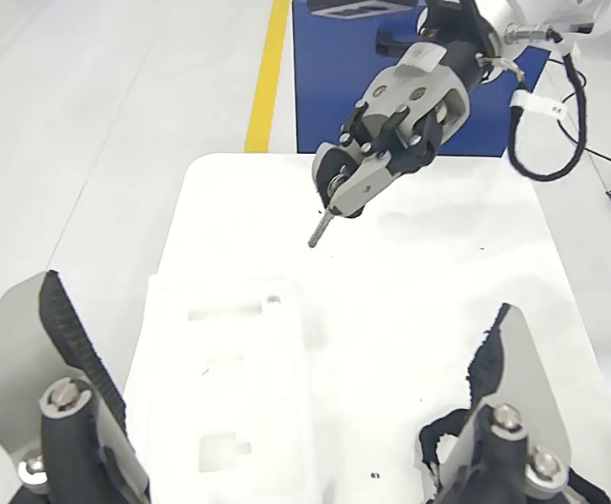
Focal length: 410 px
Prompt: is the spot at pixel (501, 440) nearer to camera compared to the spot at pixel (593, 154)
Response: Yes

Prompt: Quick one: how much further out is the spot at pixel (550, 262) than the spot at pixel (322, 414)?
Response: ~134 millimetres

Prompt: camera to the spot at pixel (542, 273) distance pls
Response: ~587 millimetres

